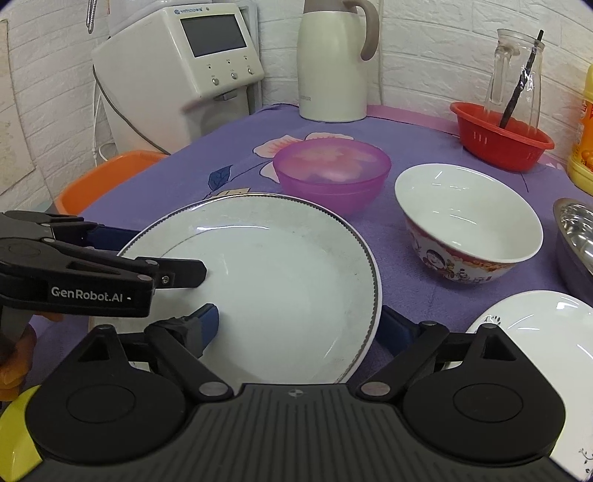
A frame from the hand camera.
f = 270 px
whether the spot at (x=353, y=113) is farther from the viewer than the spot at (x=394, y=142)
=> yes
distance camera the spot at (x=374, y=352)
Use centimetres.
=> 13 cm
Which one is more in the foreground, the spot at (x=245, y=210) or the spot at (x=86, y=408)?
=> the spot at (x=86, y=408)
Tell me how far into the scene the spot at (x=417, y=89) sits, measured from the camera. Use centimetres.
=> 45 cm
